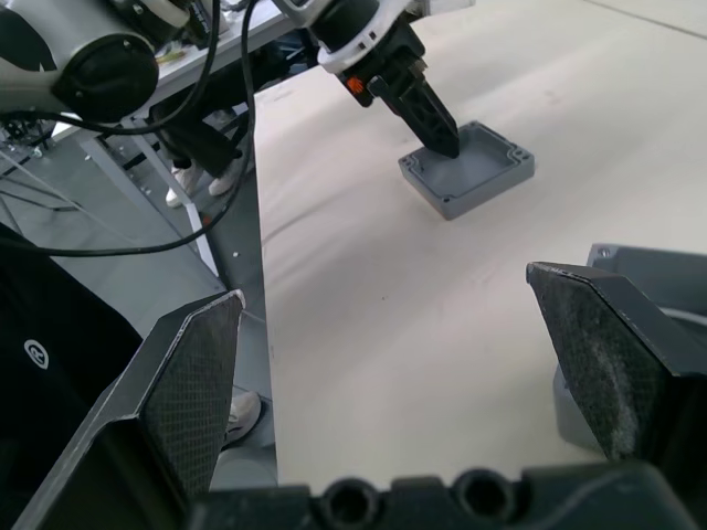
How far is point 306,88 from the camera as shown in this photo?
21.03 inches

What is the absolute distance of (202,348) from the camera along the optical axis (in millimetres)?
81

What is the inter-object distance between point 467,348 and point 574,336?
14.5 cm

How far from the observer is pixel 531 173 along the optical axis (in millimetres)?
300

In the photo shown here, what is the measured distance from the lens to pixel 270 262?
1.069 ft

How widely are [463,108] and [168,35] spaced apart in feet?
0.817

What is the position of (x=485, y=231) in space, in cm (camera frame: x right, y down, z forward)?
(8.5, -2.0, 27.9)

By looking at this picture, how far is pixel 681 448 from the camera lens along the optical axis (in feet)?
0.199

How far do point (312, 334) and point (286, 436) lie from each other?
64 mm

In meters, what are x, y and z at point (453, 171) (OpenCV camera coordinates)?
(0.075, -0.068, 0.326)

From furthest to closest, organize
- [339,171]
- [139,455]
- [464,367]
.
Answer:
[339,171] > [464,367] > [139,455]

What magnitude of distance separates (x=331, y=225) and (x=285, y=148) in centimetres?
15.0

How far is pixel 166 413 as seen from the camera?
6.5cm

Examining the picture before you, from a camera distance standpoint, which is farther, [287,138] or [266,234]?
[287,138]

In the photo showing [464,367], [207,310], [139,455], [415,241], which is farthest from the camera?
[415,241]

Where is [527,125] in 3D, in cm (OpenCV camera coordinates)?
(14.0, -11.0, 34.7)

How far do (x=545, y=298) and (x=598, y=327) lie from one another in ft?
0.077

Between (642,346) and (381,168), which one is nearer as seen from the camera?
(642,346)

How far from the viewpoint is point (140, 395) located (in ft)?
0.204

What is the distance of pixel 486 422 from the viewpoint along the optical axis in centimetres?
19.4

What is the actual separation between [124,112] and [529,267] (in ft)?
0.956

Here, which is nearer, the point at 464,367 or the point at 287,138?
the point at 464,367

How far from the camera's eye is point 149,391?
63 mm
